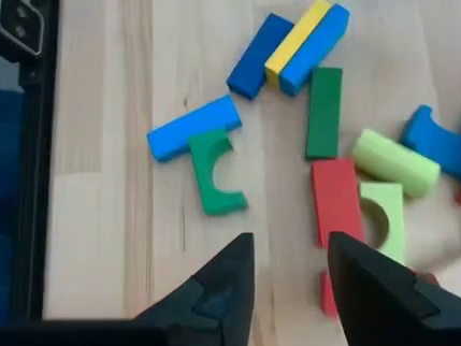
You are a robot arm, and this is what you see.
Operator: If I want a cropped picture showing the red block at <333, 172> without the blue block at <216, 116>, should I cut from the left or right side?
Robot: Left.
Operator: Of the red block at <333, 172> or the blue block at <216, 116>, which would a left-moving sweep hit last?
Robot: The blue block.
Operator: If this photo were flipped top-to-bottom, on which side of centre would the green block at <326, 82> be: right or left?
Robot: Right.
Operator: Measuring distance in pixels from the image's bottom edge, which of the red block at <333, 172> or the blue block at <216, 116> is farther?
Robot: The blue block.
